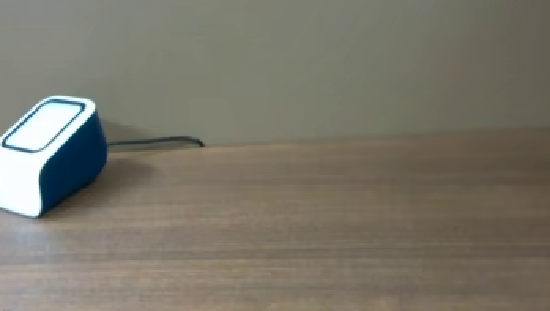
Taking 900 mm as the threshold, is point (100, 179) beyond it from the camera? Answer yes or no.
No

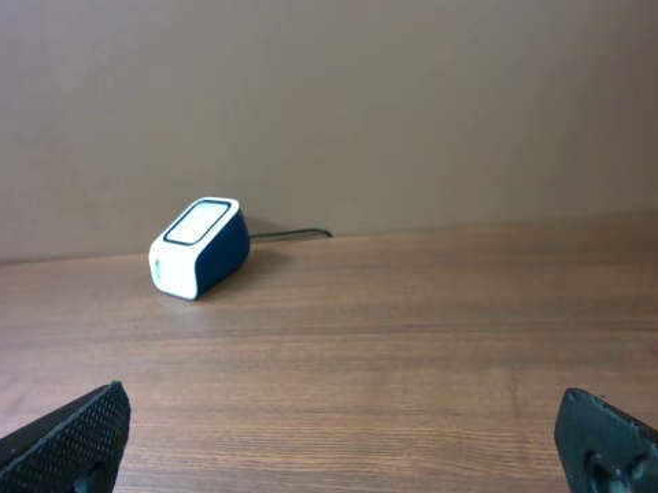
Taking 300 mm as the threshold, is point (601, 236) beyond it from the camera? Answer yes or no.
Yes

